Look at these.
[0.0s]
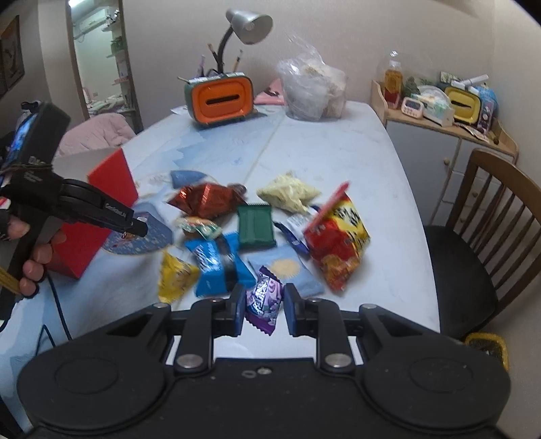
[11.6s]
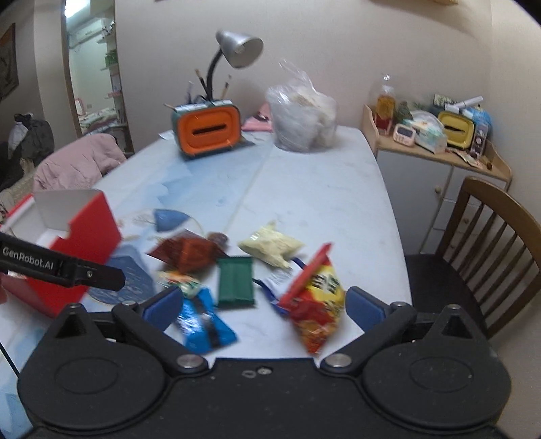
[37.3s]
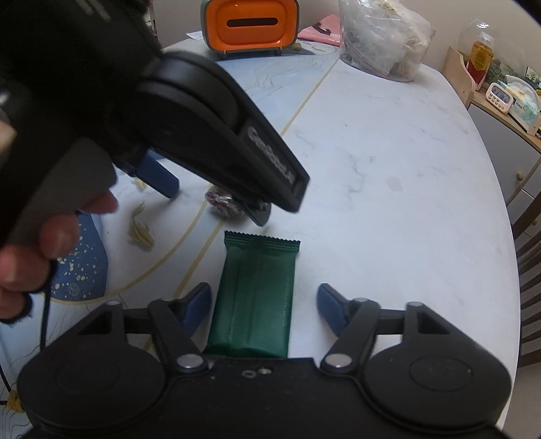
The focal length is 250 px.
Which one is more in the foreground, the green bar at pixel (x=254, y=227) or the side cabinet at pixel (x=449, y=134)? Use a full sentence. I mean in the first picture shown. In the comparison between the green bar at pixel (x=254, y=227) and the side cabinet at pixel (x=449, y=134), the closer to the camera is the green bar.
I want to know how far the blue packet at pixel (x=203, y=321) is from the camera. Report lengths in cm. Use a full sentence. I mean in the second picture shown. Along the camera's viewing axis, the blue packet at pixel (x=203, y=321) is 26.2 cm out.
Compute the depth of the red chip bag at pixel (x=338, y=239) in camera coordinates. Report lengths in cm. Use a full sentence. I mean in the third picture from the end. Along the camera's viewing axis, the red chip bag at pixel (x=338, y=239) is 25.3 cm out.
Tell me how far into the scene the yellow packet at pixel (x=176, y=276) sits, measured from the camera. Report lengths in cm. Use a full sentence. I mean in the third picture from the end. The yellow packet at pixel (x=176, y=276) has a depth from the camera of 26.0 cm.
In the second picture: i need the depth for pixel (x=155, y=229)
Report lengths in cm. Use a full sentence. The estimated depth of pixel (x=155, y=229) from the camera is 44.2 cm.
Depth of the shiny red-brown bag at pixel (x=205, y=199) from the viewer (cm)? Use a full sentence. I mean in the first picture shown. The distance from the camera to the shiny red-brown bag at pixel (x=205, y=199) is 33.0 cm.
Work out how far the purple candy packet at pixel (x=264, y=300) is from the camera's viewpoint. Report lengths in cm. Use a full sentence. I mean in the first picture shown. The camera's distance to the purple candy packet at pixel (x=264, y=300) comes out to 13.2 cm.
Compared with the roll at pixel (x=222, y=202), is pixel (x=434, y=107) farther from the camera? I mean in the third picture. Yes
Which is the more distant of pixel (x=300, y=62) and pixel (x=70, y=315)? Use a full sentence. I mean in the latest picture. Of pixel (x=300, y=62) and pixel (x=70, y=315), the one sitting further away is pixel (x=300, y=62).
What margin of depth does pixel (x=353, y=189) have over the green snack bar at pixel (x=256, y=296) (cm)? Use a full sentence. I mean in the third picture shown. How much farther pixel (x=353, y=189) is than the green snack bar at pixel (x=256, y=296) from the camera: 6.6 cm.
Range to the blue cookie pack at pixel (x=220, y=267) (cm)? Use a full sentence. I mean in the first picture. The camera is separated from the blue cookie pack at pixel (x=220, y=267) by 26.4 cm.
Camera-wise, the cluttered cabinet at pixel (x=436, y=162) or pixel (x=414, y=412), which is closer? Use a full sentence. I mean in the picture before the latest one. For the cluttered cabinet at pixel (x=436, y=162) versus pixel (x=414, y=412), closer to the camera is pixel (x=414, y=412).
